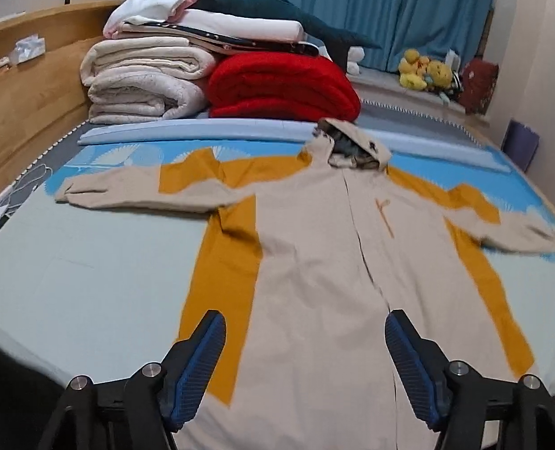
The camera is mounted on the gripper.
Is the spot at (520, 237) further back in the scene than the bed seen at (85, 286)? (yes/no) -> yes
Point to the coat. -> (322, 295)
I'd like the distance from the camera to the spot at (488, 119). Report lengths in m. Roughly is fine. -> About 1.25 m from the camera.
